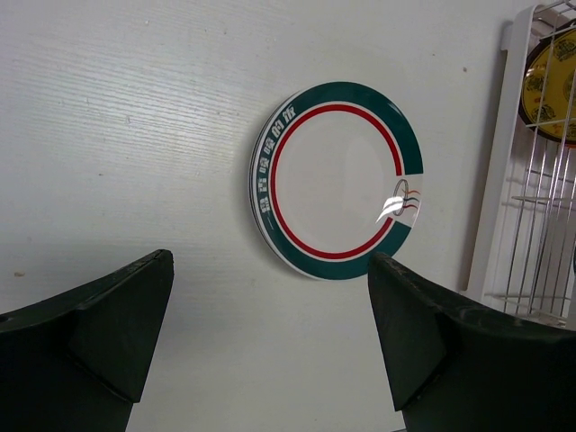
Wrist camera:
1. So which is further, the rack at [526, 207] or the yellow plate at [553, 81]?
rack
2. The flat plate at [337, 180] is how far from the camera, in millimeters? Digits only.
362
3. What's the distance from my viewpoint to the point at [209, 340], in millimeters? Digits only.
348
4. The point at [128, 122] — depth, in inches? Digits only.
11.7
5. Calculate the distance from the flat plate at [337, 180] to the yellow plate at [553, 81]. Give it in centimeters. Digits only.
29.7
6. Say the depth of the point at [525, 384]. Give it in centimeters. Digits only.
5.5
